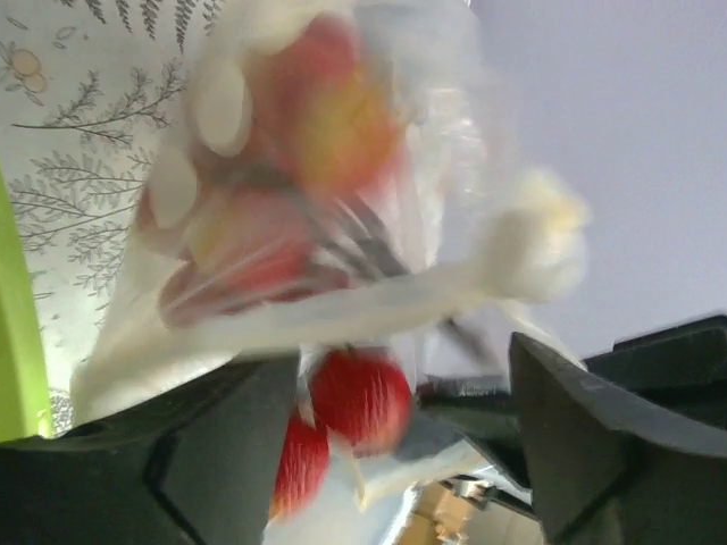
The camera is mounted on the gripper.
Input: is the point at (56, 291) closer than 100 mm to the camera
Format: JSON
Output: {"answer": false}
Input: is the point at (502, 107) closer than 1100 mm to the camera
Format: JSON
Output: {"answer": true}
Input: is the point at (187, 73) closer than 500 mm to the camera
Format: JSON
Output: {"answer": true}
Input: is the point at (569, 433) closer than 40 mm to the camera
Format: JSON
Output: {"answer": false}
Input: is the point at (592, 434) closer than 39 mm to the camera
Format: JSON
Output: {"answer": false}
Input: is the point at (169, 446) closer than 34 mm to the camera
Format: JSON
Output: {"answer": false}
